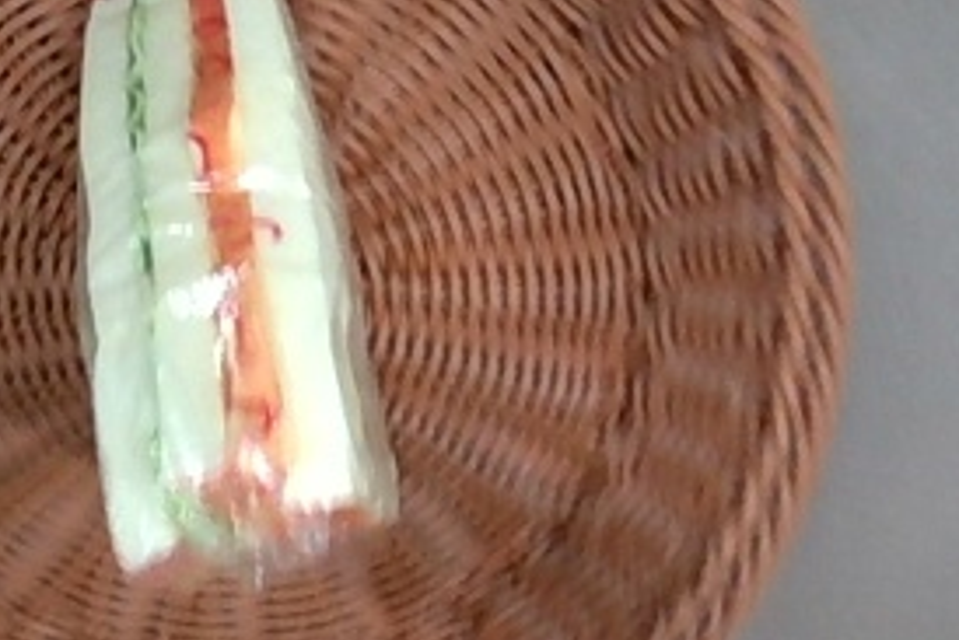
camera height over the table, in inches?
14 inches
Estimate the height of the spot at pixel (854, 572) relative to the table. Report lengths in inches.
0 inches
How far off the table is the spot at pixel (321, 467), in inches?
5 inches
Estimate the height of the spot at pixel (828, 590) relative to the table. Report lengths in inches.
0 inches
